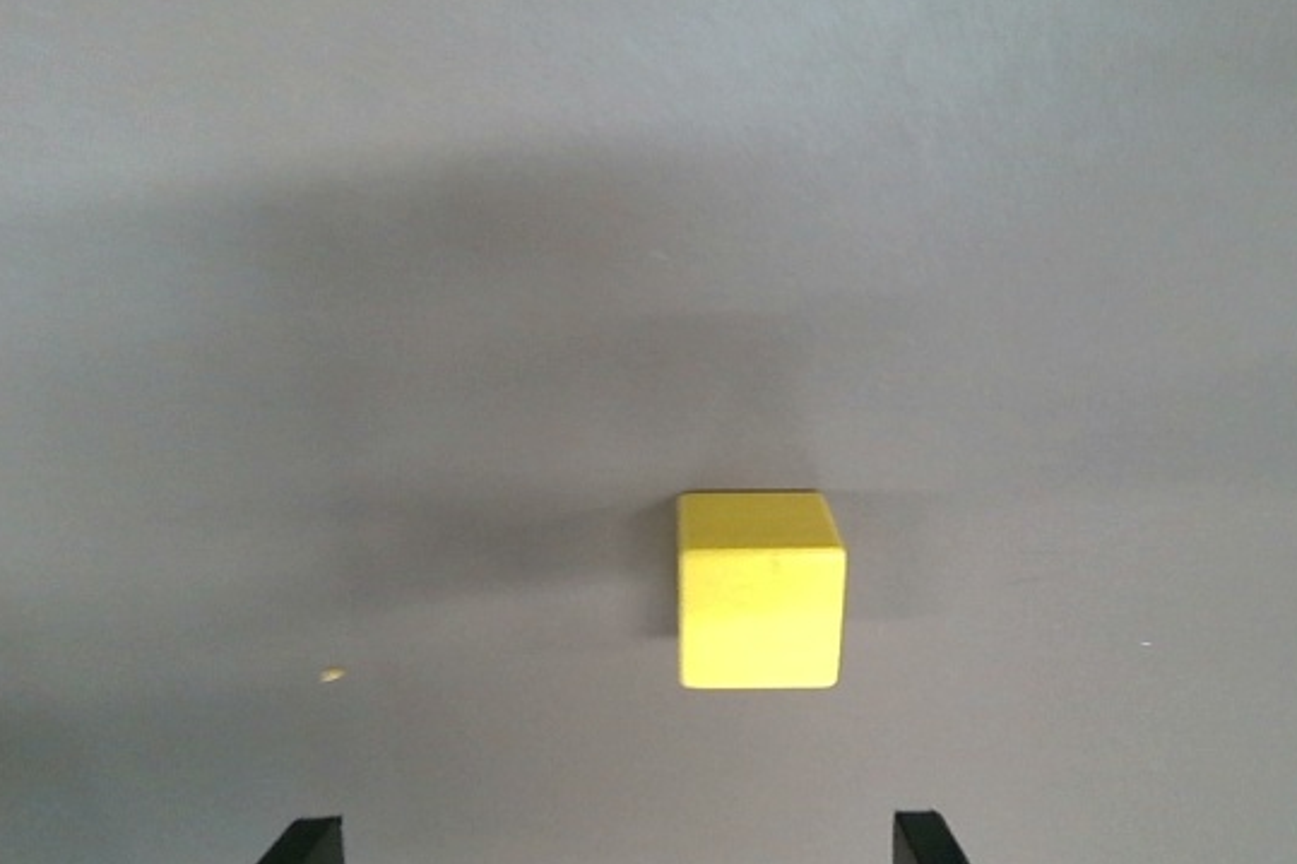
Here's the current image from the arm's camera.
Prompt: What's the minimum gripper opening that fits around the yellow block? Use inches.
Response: Approx. 2.0 inches

